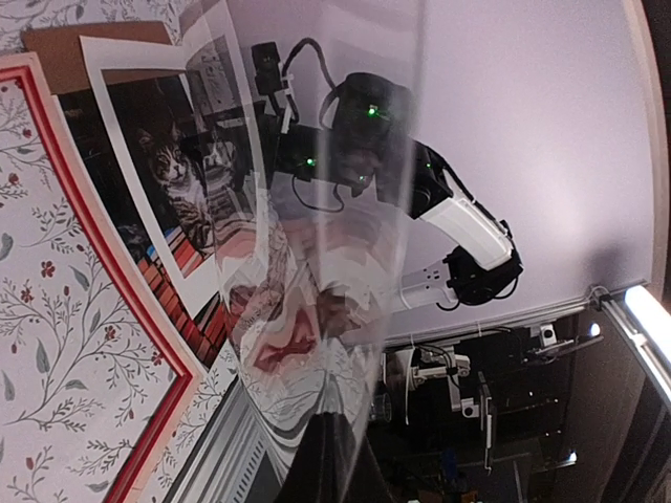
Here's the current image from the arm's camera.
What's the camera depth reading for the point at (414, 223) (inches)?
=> Looks like 31.7 inches.
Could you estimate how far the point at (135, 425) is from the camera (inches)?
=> Maybe 12.3 inches.
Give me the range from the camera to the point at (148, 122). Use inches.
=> The depth is 17.2 inches.
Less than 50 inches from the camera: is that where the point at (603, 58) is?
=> Yes
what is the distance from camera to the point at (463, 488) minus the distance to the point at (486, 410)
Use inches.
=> Roughly 87.4 inches farther from the camera.
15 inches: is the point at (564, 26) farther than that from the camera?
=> Yes
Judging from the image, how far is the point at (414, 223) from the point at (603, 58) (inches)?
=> roughly 23.6 inches
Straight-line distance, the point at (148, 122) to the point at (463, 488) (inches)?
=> My estimate is 155.8 inches.
